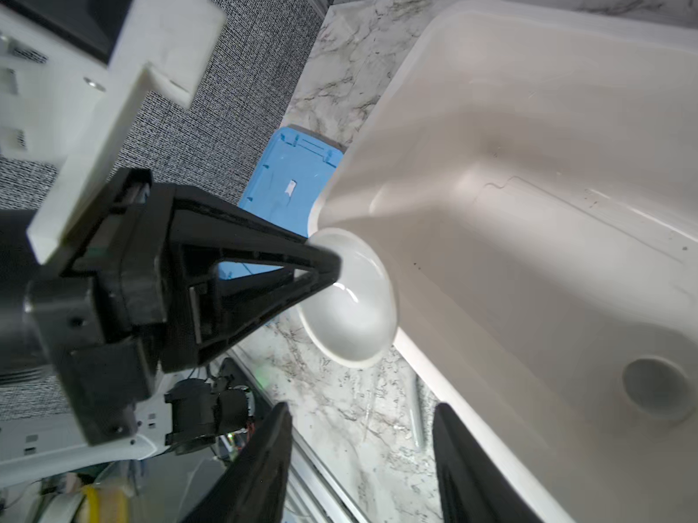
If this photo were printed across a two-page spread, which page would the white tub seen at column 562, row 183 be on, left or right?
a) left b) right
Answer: b
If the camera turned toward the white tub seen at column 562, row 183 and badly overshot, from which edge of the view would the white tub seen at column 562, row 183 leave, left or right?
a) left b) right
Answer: a
